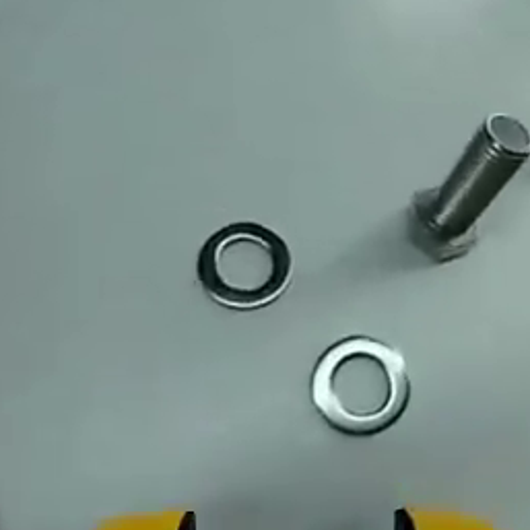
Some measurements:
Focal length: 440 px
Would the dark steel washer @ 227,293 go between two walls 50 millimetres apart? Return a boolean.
True

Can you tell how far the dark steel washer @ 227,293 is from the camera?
165 millimetres

